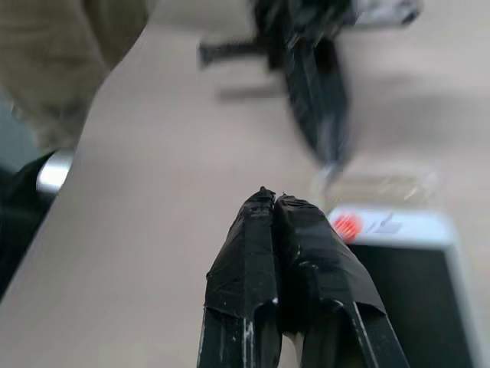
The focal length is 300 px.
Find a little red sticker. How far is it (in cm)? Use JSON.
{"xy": [347, 225], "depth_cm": 14.1}
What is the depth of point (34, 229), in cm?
16.8
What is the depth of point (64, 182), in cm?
18.3
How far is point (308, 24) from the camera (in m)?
0.155
